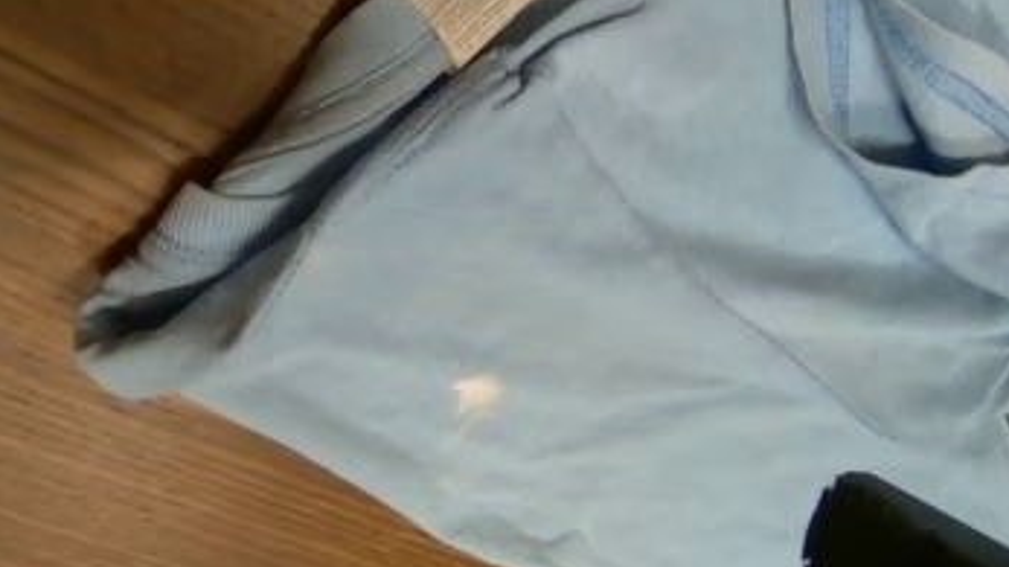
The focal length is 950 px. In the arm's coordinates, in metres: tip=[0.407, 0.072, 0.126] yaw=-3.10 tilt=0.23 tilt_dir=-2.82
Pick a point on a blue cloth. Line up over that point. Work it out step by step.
Blue cloth: pixel (835, 210)
Spot straight below the gripper: (239, 101)
Offset right in the image ≈ 0.157 m
Offset up in the image ≈ -0.037 m
Image right, in the arm's axes = (cos(yaw), sin(yaw)) = (cos(-3.10), sin(-3.10)) = (-0.999, -0.042)
Image up, in the arm's axes = (-sin(yaw), cos(yaw)) = (0.042, -0.999)
Move = offset right × image right + offset up × image up = 0.157 × (-0.999, -0.042) + (-0.037) × (0.042, -0.999) = (-0.158, 0.030) m
Target = tip + move = (0.407, 0.072) + (-0.158, 0.030) = (0.249, 0.102) m
Distance to move = √((-0.158)² + 0.030²) = 0.161 m
Lined up to begin with (within 0.02 m)? 0.161 ≥ 0.02, so no
